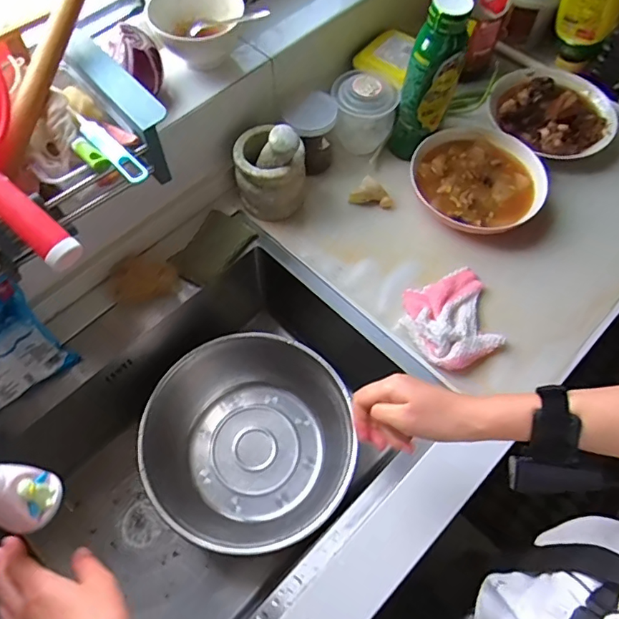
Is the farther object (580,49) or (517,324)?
(580,49)

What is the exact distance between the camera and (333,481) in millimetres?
746

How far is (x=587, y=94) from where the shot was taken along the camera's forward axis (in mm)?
934

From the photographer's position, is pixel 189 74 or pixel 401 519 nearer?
pixel 401 519

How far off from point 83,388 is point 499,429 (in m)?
0.63

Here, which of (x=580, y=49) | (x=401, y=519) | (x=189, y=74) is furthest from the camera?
(x=580, y=49)

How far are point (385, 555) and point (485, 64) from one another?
33.84 inches

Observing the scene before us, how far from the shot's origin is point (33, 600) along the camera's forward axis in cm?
36.3

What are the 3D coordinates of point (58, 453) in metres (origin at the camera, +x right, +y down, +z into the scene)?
(-0.393, 0.225, 0.774)

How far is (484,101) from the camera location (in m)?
0.91

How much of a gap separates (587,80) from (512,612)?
35.80 inches

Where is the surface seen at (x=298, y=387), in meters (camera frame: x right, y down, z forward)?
(-0.020, 0.130, 0.838)

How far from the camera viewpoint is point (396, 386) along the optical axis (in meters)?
0.48

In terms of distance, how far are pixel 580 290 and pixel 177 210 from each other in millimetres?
640

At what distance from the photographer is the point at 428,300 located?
728mm

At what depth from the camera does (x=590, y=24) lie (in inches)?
35.28

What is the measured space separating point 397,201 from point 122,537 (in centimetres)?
67.5

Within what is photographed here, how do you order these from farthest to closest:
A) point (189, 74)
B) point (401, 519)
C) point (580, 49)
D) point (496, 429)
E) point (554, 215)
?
point (580, 49) > point (554, 215) > point (189, 74) > point (401, 519) > point (496, 429)

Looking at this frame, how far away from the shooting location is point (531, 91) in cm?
88.3

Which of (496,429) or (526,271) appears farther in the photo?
(526,271)

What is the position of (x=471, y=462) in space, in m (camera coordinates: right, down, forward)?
(0.183, 0.174, 0.577)

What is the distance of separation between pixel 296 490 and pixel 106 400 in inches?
13.40

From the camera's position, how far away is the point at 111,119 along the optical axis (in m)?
0.57
